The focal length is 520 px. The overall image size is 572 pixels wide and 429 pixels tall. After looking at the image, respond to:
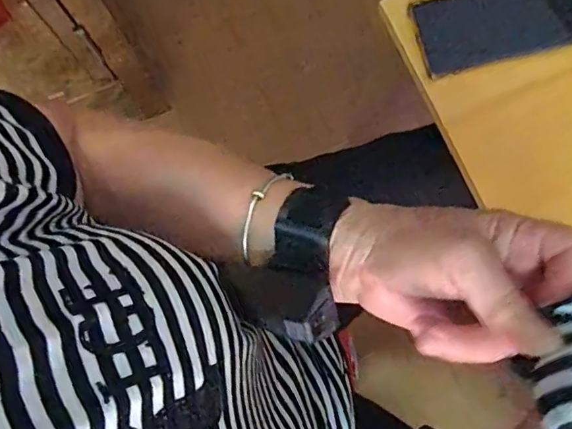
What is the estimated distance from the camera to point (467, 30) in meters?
0.469

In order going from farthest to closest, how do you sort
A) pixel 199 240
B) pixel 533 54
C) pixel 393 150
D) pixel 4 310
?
pixel 393 150 → pixel 533 54 → pixel 199 240 → pixel 4 310

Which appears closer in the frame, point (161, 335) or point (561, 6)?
point (161, 335)

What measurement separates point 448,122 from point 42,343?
370 mm

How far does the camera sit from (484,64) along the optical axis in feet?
1.522

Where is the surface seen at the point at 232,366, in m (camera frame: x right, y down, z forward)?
(-0.027, 0.076, 0.259)

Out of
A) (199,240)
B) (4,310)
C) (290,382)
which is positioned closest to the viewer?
(4,310)

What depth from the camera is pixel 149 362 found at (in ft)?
0.713

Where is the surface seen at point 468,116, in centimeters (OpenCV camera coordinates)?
(16.2, -8.6, 45.6)

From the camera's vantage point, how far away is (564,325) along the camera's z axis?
0.226 meters

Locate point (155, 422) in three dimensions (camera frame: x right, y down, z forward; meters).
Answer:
(-0.053, 0.085, 0.211)

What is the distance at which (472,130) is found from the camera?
45.5 centimetres

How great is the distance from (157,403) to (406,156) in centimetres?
39.6

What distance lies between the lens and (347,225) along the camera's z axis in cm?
28.1

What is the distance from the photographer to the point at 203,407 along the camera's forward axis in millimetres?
230

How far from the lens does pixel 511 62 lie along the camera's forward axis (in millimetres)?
464

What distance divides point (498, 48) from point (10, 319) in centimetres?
44.1

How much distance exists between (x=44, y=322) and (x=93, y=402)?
0.116 feet

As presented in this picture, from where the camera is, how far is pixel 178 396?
221 mm

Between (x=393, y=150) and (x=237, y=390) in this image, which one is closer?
(x=237, y=390)

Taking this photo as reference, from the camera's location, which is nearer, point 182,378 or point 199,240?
point 182,378

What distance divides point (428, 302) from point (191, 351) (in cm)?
12.5

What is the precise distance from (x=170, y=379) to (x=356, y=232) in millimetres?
121
